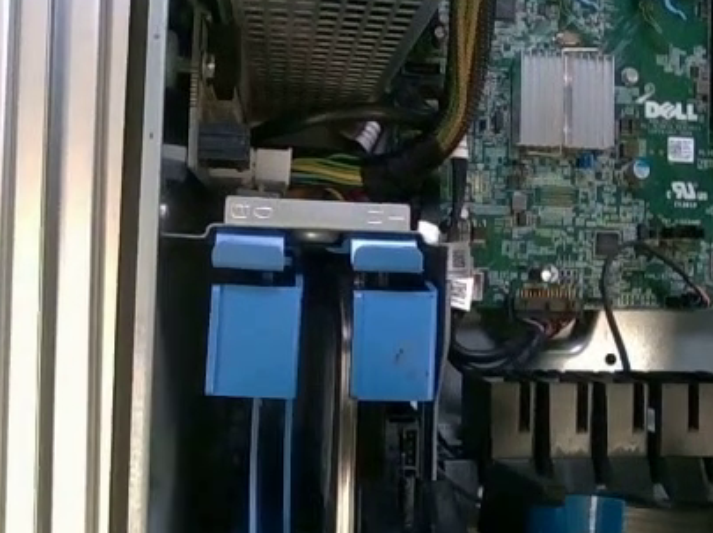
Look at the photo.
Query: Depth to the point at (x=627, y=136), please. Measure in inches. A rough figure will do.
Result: about 12 in
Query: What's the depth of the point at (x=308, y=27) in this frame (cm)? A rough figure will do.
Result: about 19 cm
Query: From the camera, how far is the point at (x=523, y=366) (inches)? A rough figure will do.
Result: about 11 in
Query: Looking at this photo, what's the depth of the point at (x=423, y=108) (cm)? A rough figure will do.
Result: about 25 cm
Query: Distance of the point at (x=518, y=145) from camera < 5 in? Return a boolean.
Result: false
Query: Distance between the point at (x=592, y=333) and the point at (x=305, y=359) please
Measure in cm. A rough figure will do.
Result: about 18 cm
